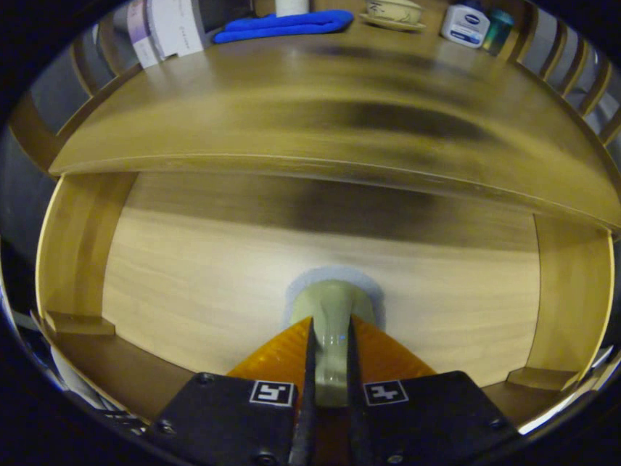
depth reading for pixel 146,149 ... 10cm
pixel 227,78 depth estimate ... 11cm
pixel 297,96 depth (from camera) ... 10cm
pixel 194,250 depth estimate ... 21cm
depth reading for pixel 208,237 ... 22cm
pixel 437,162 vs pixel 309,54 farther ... pixel 309,54
